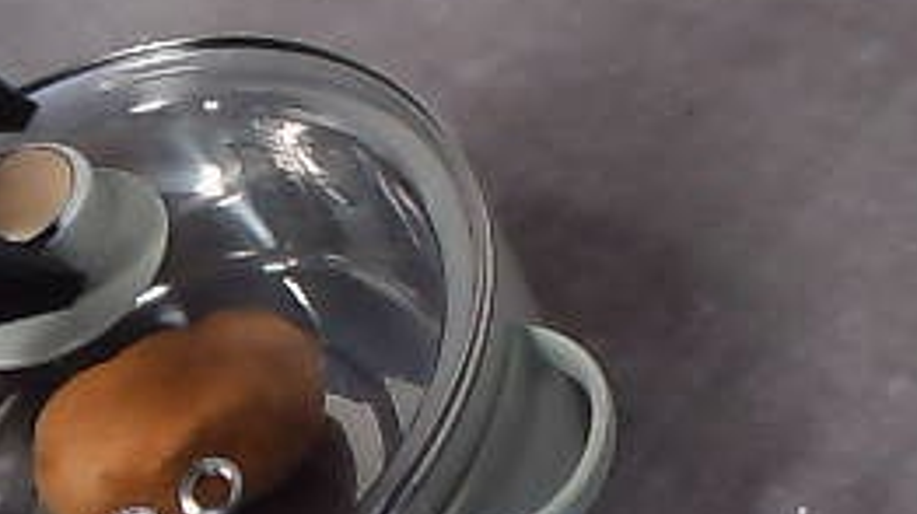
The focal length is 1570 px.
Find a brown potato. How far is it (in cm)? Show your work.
Location: (176, 421)
Edge pixels: (47, 510), (316, 345)
Apparent size = sqrt((316 - 47)**2 + (510 - 345)**2) = 316 px
Real size ~ 9.5 cm
Depth = focal length * real size / apparent size = 1570 * 9.5 / 316 = 47.2 cm
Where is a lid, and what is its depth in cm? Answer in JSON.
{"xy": [348, 211], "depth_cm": 53.2}
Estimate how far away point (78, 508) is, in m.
0.474
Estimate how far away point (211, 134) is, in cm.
54.2
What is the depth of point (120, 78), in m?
0.541
